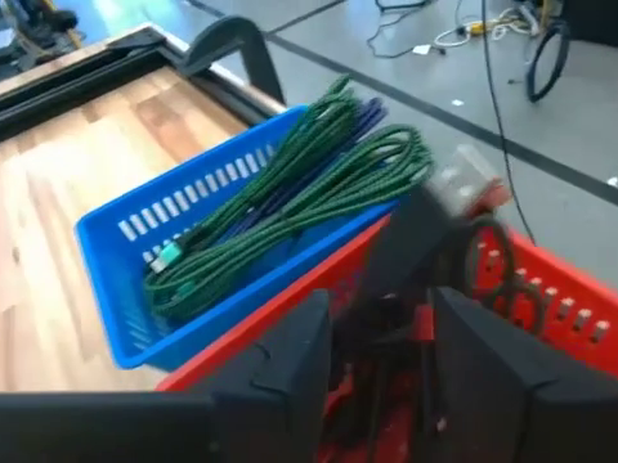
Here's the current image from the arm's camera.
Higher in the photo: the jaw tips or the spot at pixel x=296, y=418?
In the photo, the jaw tips appear higher than the spot at pixel x=296, y=418.
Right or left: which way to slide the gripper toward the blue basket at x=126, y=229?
I'm going with left.
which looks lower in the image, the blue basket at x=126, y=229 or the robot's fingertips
The robot's fingertips are lower in the image.
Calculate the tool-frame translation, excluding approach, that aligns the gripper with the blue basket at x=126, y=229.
Shift 13.7 cm left and 2.5 cm down.
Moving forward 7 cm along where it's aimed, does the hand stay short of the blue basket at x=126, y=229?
yes
